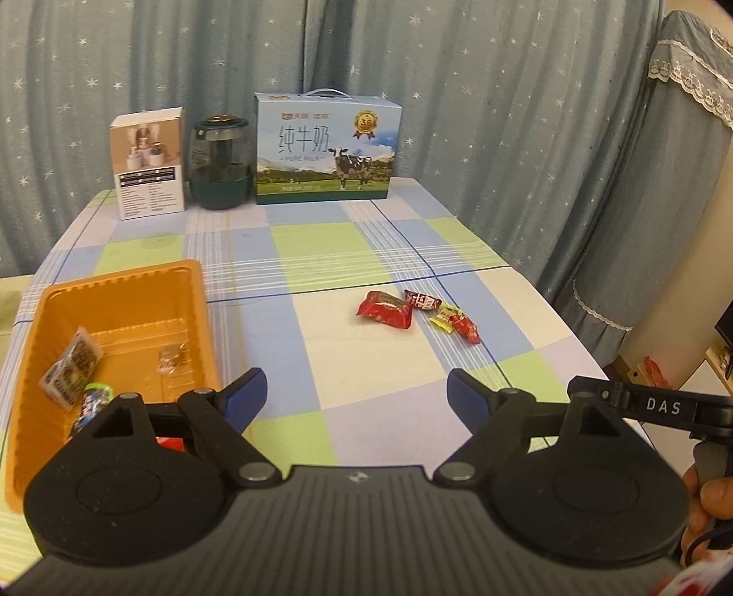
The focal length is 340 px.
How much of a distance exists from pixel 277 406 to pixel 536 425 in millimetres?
275

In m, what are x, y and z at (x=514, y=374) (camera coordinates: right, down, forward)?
(0.194, 0.104, 0.384)

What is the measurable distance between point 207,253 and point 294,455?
1.114 feet

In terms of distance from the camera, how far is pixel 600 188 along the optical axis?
1.110m

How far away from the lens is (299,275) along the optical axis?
0.476m

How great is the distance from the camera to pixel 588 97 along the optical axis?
0.841m

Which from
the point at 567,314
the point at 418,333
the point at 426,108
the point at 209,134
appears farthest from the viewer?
the point at 567,314

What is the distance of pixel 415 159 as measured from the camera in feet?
2.942

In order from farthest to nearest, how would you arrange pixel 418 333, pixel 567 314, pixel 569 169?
pixel 567 314
pixel 569 169
pixel 418 333

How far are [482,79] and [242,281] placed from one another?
2.723ft

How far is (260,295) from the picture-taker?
0.434 meters

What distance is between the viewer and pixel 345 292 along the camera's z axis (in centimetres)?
46.2

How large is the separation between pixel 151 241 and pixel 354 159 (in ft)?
1.333

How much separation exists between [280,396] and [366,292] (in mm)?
197

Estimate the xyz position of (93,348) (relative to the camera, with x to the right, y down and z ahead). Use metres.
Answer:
(-0.288, 0.063, 0.287)

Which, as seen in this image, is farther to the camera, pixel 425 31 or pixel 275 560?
pixel 425 31

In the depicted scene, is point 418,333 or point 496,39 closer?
point 418,333

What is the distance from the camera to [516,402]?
0.292 feet

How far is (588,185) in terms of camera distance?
1139mm

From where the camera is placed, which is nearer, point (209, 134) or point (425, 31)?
point (209, 134)

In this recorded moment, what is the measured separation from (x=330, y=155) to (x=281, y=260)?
0.251 metres

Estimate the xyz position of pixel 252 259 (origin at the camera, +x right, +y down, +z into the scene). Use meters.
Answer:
(-0.156, -0.046, 0.488)

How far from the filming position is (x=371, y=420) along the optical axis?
1.044ft
